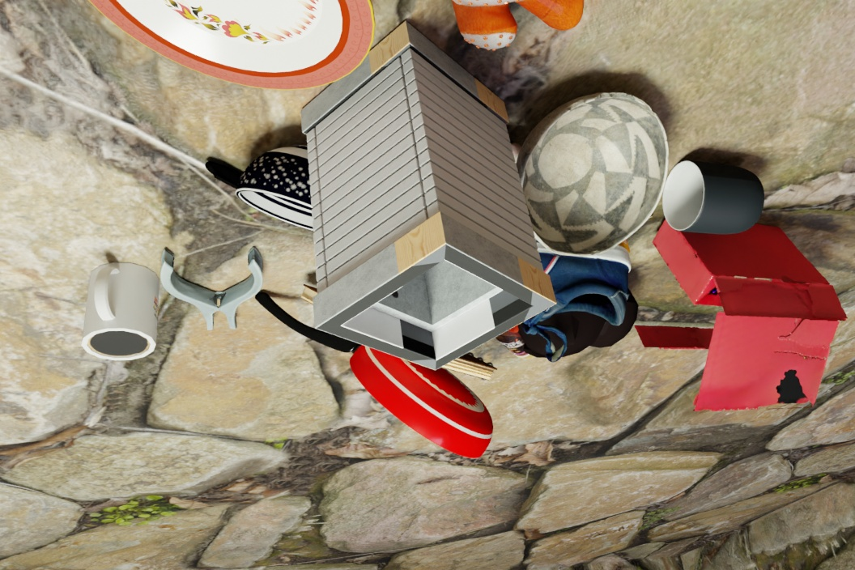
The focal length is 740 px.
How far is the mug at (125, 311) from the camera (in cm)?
85.4
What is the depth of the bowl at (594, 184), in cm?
80.0
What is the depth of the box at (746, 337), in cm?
95.8
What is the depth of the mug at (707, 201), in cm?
92.5
